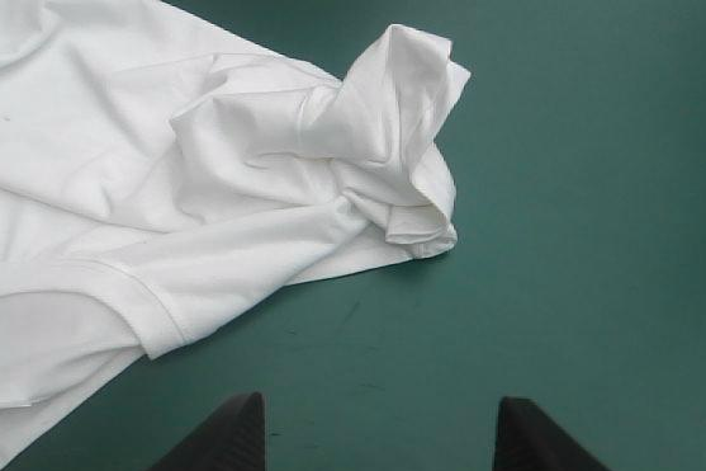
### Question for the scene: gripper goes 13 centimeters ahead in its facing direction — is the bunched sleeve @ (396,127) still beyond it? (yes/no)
yes

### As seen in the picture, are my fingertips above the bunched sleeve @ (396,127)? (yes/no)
no

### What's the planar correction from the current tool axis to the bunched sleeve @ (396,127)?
1.0 centimeters right / 2.8 centimeters up

